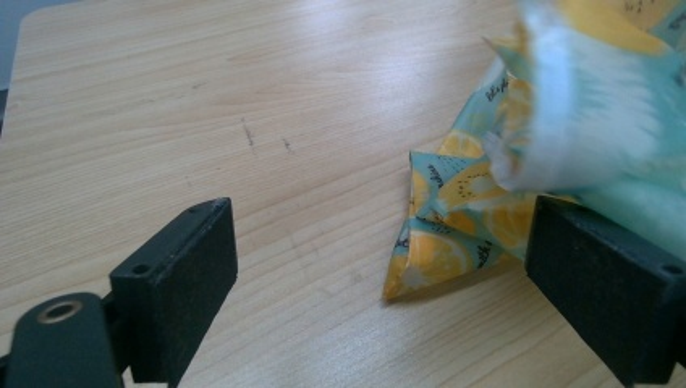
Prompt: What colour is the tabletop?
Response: Light wood brown

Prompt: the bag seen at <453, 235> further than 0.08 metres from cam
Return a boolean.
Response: True

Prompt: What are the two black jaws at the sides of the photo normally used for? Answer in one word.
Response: Gripping

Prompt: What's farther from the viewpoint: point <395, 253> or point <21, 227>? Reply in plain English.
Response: That would be point <21, 227>.

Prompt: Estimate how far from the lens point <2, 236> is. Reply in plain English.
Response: About 0.19 metres.

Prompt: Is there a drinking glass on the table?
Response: No, there is no drinking glass on the table.

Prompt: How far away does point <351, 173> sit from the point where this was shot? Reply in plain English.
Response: That's 0.21 metres.

